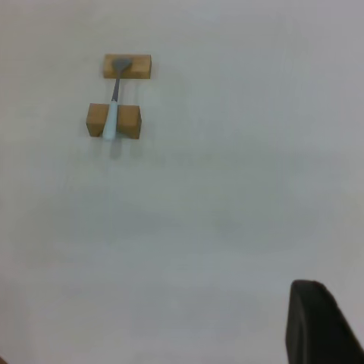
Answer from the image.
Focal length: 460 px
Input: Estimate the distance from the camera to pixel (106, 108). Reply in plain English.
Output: Around 55.5 cm.
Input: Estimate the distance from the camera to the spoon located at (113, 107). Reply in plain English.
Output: Around 54.6 cm.
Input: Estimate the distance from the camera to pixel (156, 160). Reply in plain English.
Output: Around 55.6 cm.
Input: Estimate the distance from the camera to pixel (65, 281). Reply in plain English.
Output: Around 48.2 cm.
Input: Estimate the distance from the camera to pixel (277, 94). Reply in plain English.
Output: Around 60.4 cm.
